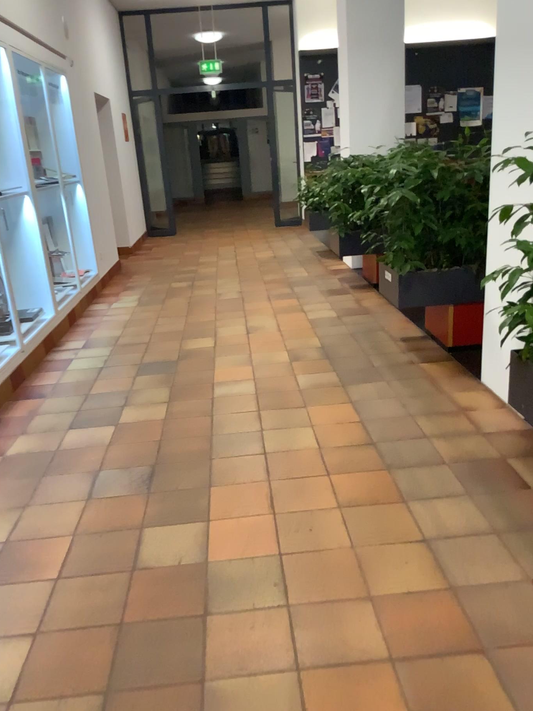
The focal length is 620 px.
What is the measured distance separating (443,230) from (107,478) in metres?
2.35

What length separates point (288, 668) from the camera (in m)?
1.65

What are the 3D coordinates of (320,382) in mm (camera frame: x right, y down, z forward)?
(317, 156, 3604)

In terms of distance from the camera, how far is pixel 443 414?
3087 mm

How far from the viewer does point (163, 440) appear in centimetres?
301

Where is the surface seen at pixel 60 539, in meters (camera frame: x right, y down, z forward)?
(-0.76, 0.68, 2.28)

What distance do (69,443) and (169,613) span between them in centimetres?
139

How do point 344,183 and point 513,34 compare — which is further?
point 344,183

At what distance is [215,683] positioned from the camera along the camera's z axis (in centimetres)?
162

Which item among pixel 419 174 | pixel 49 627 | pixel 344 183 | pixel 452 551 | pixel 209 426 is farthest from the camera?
pixel 344 183

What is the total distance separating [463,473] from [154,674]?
146 cm

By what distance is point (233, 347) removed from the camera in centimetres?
431

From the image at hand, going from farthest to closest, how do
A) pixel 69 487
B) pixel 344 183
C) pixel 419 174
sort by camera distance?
pixel 344 183
pixel 419 174
pixel 69 487

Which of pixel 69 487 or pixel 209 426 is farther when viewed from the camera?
pixel 209 426

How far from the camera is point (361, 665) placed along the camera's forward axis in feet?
5.40

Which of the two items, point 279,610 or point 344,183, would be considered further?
point 344,183

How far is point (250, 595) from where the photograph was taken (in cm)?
194

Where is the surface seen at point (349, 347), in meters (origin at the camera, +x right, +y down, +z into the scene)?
(0.56, -0.06, 4.16)

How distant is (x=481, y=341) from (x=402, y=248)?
30.8 inches

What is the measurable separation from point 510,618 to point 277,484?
1047 mm

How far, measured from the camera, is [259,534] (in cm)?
224

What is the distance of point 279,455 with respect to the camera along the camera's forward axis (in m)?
2.79

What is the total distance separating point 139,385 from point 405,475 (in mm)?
1823
